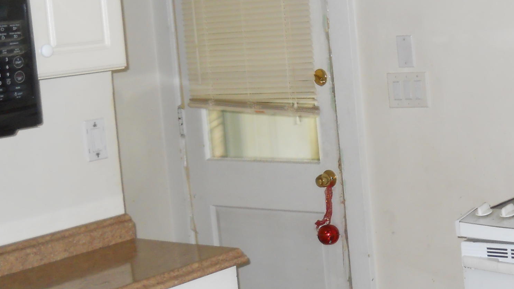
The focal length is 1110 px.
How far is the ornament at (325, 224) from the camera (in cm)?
421.9
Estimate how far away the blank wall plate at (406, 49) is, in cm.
397.1
